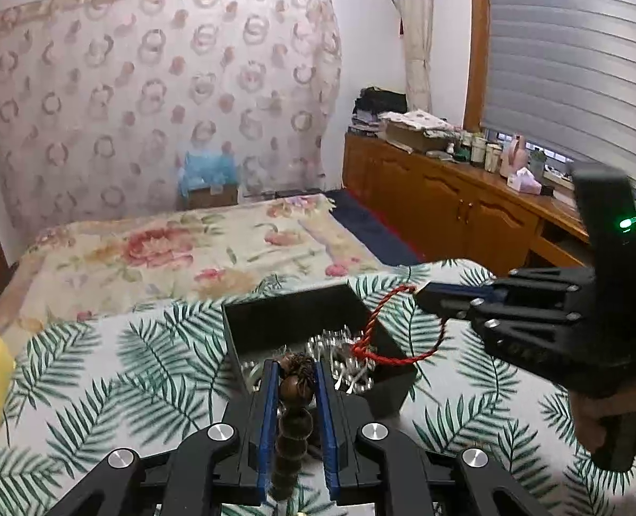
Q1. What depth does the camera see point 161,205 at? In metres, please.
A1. 1.92

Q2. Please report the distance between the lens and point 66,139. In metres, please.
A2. 1.43

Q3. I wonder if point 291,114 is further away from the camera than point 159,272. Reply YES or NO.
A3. YES

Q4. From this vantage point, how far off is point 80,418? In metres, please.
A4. 0.21

